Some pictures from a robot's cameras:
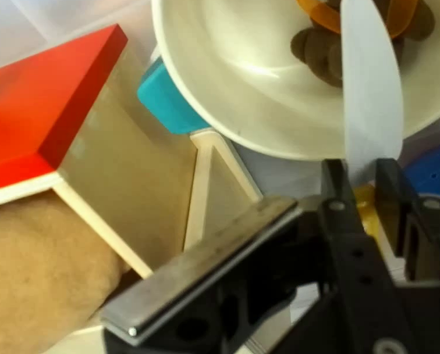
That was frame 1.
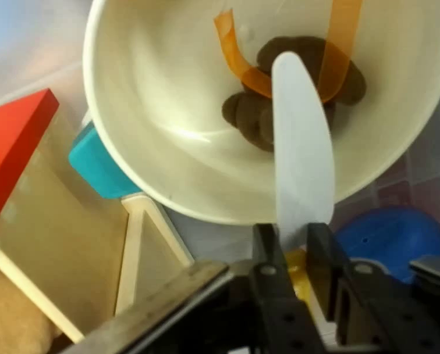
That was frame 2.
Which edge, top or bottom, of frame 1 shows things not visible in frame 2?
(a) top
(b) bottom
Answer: (b)
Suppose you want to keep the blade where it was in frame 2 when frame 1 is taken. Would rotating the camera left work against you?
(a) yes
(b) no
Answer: (a)
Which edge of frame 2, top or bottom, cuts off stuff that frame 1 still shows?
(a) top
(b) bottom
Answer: (b)
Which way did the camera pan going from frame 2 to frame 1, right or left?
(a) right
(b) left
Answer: (b)
